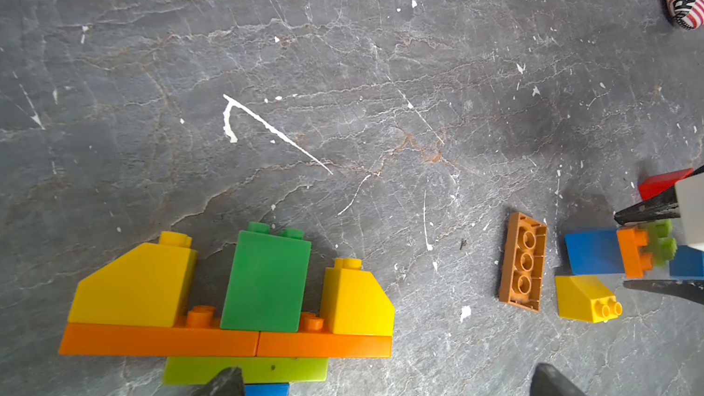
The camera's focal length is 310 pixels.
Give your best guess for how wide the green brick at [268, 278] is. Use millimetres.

31 millimetres

